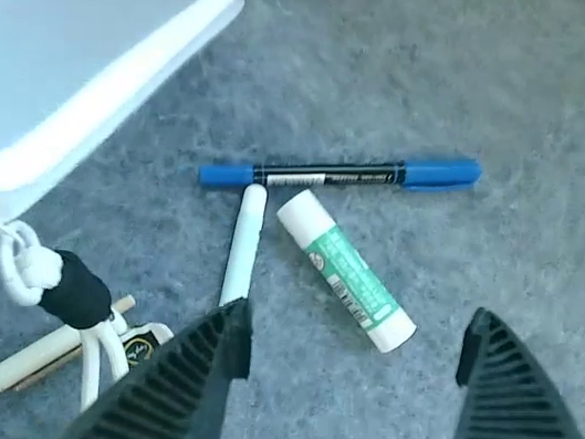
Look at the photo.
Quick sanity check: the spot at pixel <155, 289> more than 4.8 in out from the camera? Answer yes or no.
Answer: yes
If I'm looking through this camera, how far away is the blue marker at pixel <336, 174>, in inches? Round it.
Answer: about 10 in
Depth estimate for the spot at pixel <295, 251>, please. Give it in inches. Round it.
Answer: about 9 in
